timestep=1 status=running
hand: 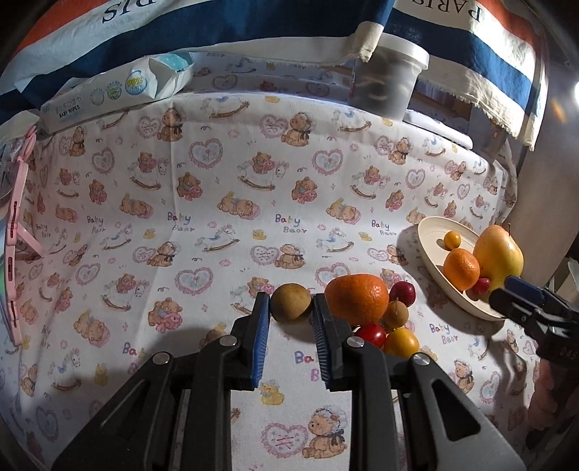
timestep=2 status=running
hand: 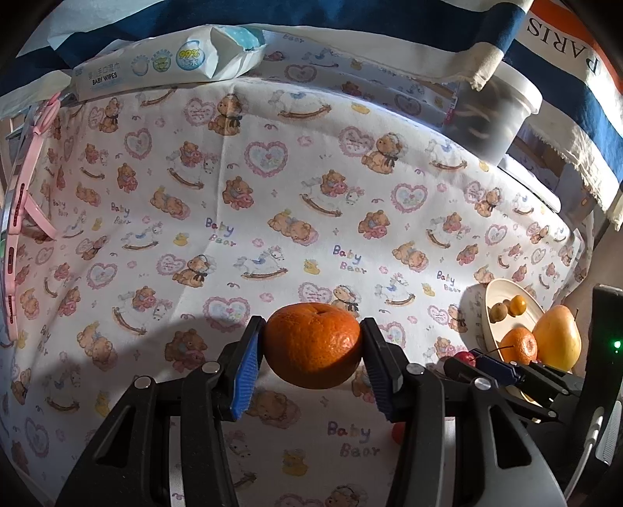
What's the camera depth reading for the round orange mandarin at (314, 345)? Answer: Maybe 95 mm.
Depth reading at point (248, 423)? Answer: Around 118 mm.
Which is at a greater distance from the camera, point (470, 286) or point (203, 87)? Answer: Point (470, 286) is more distant.
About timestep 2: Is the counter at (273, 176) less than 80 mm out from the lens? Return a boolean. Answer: False
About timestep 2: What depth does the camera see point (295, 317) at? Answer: 105 mm or so.
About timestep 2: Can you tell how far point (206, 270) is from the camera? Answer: About 195 mm.
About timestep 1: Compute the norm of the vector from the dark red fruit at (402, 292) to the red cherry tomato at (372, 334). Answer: 59 mm
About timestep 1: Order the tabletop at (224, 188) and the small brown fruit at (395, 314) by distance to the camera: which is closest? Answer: The small brown fruit is closest.
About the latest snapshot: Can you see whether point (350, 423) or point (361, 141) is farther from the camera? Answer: It's point (361, 141).
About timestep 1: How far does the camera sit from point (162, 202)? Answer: Its depth is about 229 mm.
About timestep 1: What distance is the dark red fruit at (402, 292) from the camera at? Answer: 180 mm from the camera.
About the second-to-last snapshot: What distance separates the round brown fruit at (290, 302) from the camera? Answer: Maybe 110 mm.
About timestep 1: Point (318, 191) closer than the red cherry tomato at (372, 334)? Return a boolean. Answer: False
